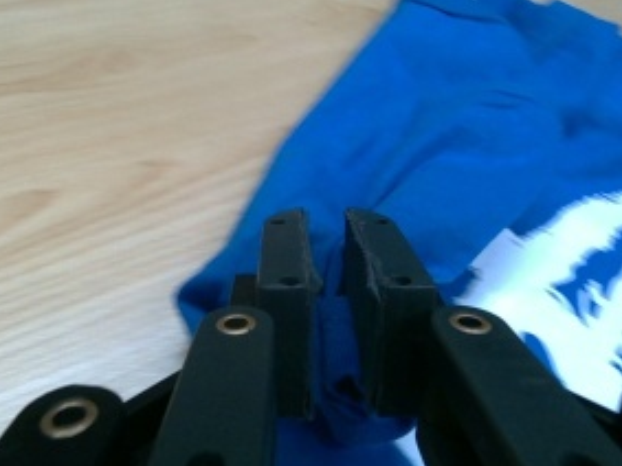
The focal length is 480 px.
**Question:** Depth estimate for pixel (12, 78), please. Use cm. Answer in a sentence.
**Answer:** The distance from the camera to pixel (12, 78) is 16.7 cm.

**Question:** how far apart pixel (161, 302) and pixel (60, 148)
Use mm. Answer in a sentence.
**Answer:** The estimated distance from pixel (60, 148) to pixel (161, 302) is 68 mm.

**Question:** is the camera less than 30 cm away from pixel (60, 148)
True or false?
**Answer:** true

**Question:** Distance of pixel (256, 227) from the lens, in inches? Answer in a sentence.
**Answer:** The camera is separated from pixel (256, 227) by 5.3 in.

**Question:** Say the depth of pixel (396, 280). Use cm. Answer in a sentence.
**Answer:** The distance from the camera to pixel (396, 280) is 8.0 cm.

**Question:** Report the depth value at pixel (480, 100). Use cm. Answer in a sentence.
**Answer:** The camera is separated from pixel (480, 100) by 18.9 cm.

